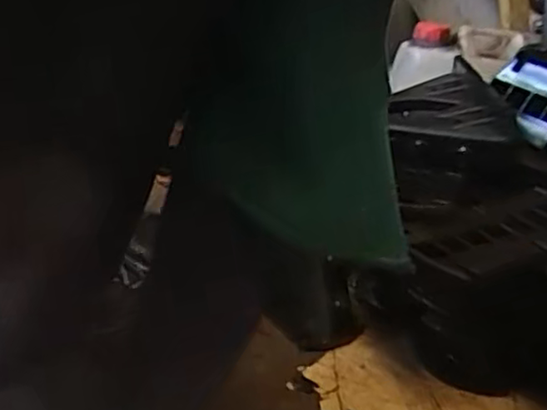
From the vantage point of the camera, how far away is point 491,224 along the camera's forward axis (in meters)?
0.631

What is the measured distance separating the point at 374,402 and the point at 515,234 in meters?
0.202

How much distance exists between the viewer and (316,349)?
67.0 cm

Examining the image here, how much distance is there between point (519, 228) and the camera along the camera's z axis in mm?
639

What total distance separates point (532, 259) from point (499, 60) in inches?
17.55

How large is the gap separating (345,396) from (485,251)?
185 mm

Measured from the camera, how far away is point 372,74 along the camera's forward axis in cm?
27.3

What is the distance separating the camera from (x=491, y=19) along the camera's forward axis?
102.1cm

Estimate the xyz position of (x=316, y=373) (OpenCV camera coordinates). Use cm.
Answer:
(4.1, 16.9, 64.8)

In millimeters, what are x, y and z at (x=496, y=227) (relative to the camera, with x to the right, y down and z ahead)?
(201, 22, 627)

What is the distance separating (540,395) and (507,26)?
592 mm

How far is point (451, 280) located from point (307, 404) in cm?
17.8

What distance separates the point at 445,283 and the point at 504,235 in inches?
2.64

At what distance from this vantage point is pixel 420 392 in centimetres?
65.3

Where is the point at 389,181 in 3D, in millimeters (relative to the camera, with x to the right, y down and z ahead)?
(48, -9, 287)

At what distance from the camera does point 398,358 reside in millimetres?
699

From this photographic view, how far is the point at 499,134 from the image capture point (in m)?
0.726

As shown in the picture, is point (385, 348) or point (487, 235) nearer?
point (487, 235)

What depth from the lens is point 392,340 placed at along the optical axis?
0.716 meters
